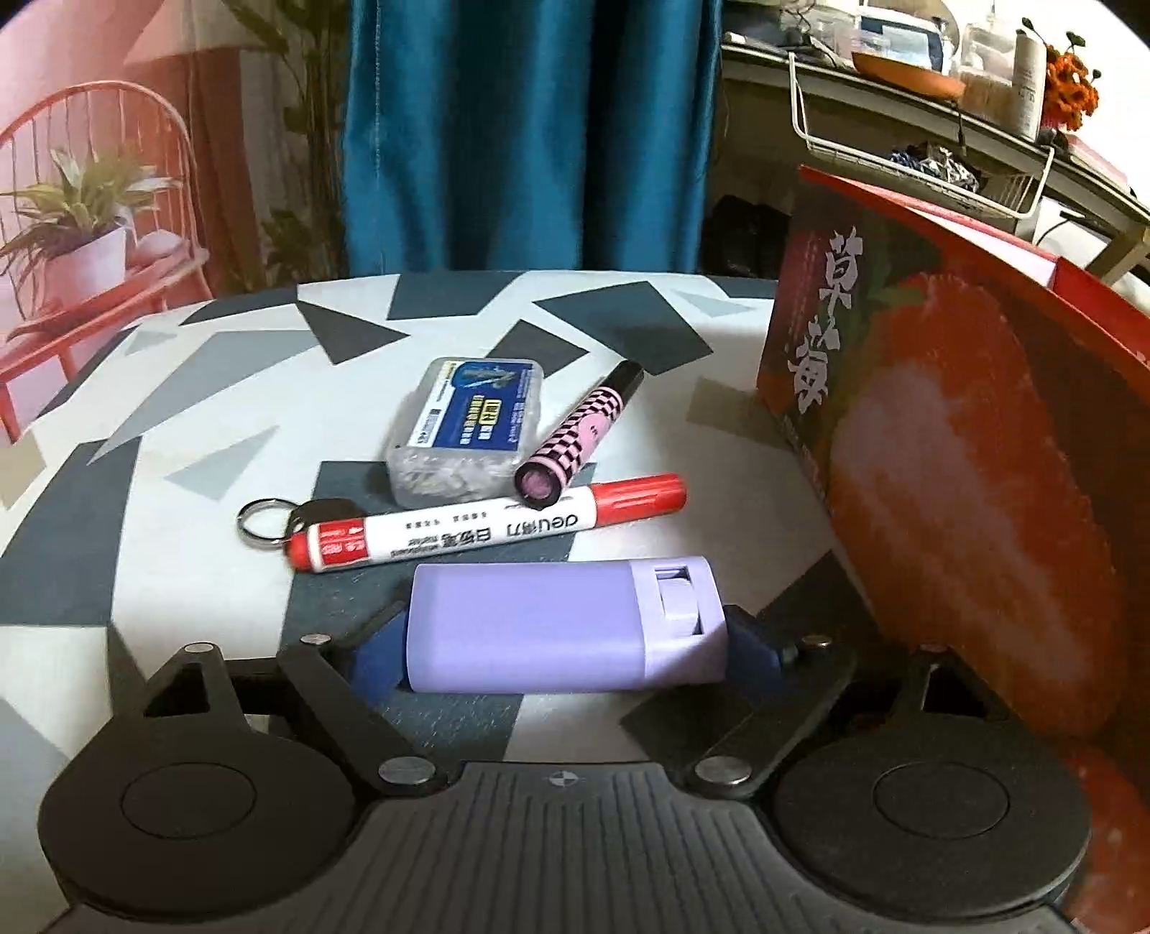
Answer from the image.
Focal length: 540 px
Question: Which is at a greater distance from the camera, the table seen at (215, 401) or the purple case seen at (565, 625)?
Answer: The table.

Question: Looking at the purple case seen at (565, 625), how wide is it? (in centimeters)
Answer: ~3.4 cm.

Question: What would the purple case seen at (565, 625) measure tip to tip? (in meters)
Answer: ~0.079 m.

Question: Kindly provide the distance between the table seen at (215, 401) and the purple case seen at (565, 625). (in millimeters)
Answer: ~247 mm.

